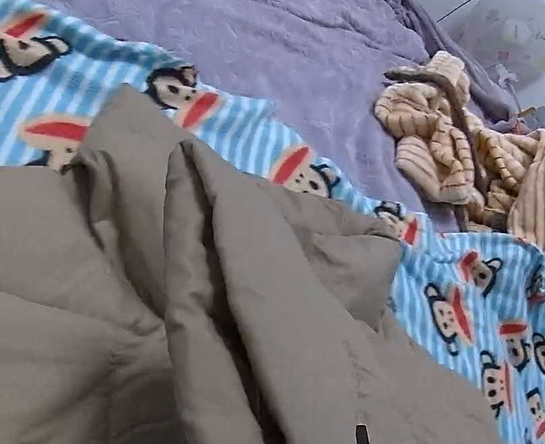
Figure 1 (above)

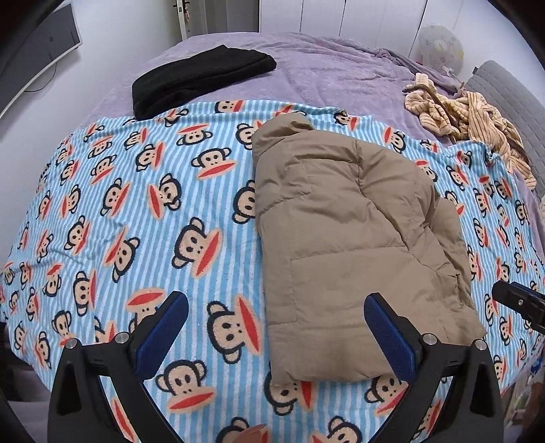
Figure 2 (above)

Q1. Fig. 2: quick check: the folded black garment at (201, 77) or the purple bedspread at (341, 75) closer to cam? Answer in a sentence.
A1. Pretty sure it's the folded black garment.

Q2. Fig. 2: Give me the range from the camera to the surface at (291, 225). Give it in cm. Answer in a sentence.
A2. The camera is 20.9 cm from the surface at (291, 225).

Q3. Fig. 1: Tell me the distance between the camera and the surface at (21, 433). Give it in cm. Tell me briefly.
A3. Around 11.6 cm.

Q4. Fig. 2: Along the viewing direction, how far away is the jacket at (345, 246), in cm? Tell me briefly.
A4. Estimated at 18.9 cm.

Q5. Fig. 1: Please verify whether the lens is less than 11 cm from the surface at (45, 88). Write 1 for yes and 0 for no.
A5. 0

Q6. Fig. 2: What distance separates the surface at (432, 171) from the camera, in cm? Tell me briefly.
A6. Somewhere near 41.2 cm.

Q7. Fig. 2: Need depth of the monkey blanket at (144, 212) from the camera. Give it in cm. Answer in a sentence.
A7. I'd say 30.3 cm.

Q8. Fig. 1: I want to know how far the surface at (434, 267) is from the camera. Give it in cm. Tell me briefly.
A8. 43.4 cm, roughly.

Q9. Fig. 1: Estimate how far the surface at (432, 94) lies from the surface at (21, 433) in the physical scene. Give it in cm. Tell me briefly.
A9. Just about 65.8 cm.

